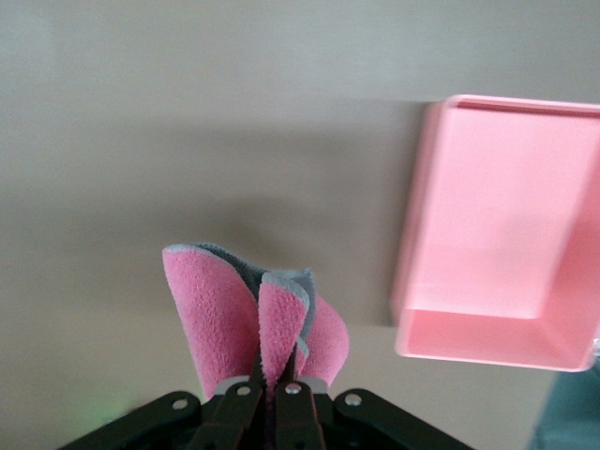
As seen in the photo, which lies farther from the camera: pixel (260, 191) or pixel (479, 380)?
Answer:
pixel (479, 380)
Pixel (524, 202) from the bin at (487, 235), distance? (Unit: centimeters)
Answer:
6.4 cm
Does the bin at (487, 235) fall at a range of less than 20 cm from the camera?
Answer:
nope
What distance separates pixel (331, 376) from the camera? (Unit: centimeters)
Answer:
18.7 cm
How far away from the viewer does pixel (165, 172) sit? (Unit: centimeters)
Answer:
50.3 cm
Which of these two is further from the camera: pixel (524, 202), pixel (69, 267)?
Answer:
pixel (69, 267)
I want to know how far pixel (69, 267) is from pixel (479, 380). (Unit: centimeters)
Answer:
68.9 cm
